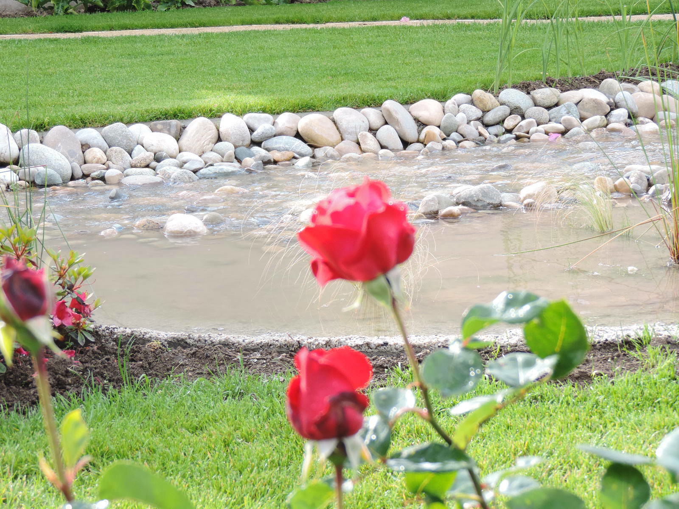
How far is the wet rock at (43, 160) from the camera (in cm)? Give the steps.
Opposite edges: (20, 151), (71, 170)
Real size ~ 18.9 cm
Size in the image = sqrt((71 - 20)**2 + (170 - 151)**2) = 54 px
Focal length ~ 1760 px
Depth = focal length * real size / size in the image = 1760 * 18.9 / 54 = 616.0 cm
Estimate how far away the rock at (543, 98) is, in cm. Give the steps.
Opposite edges: (530, 94), (560, 94)
Real size ~ 12.8 cm
Size in the image = 560 - 530 = 30 px
Depth = focal length * real size / size in the image = 1760 * 12.8 / 30 = 750.9 cm
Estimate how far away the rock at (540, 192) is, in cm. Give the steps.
Opposite edges: (519, 192), (557, 192)
Real size ~ 13.0 cm
Size in the image = 557 - 519 = 38 px
Depth = focal length * real size / size in the image = 1760 * 13.0 / 38 = 602.1 cm
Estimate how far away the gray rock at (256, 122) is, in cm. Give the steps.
Opposite edges: (246, 124), (271, 115)
Real size ~ 10.2 cm
Size in the image = sqrt((271 - 246)**2 + (124 - 115)**2) = 27 px
Depth = focal length * real size / size in the image = 1760 * 10.2 / 27 = 664.9 cm
